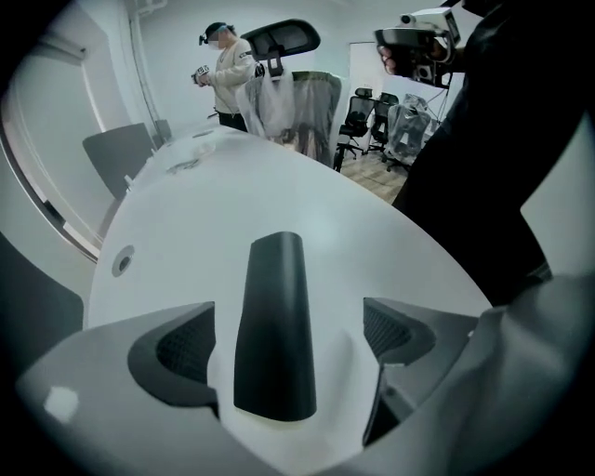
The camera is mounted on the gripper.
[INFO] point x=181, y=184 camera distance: 312 mm
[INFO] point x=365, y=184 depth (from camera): 1931 mm
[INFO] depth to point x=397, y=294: 139 mm
